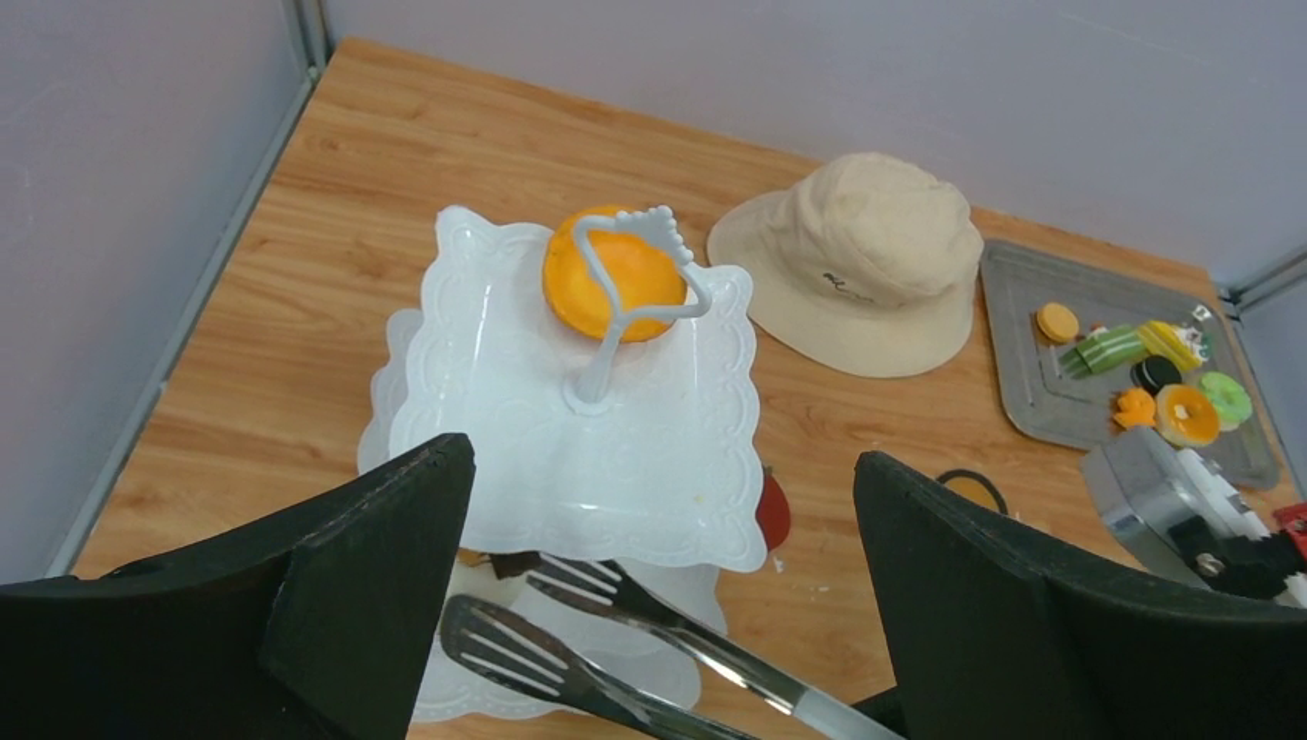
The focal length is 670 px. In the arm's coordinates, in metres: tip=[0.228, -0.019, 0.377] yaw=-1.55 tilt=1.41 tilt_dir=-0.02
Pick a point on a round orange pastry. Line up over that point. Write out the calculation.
Round orange pastry: at (641, 269)
Spot straight below the gripper: (536, 665)
Error right in the image ≈ 0.009 m
Error up in the image ≈ 0.121 m
Image right, in the arm's axes = (cos(yaw), sin(yaw)) = (cos(-1.55), sin(-1.55)) = (0.021, -1.000)
Image up, in the arm's axes = (-sin(yaw), cos(yaw)) = (1.000, 0.021)
Move = error right * image right + error up * image up = 0.009 * (0.021, -1.000) + 0.121 * (1.000, 0.021) = (0.121, -0.006) m
Goal = tip + move = (0.228, -0.019) + (0.121, -0.006) = (0.349, -0.025) m
Distance to move = sqrt(0.121^2 + (-0.006)^2) = 0.121 m
Lined up before the move (within 0.02 m)? 0.121 >= 0.02, so no
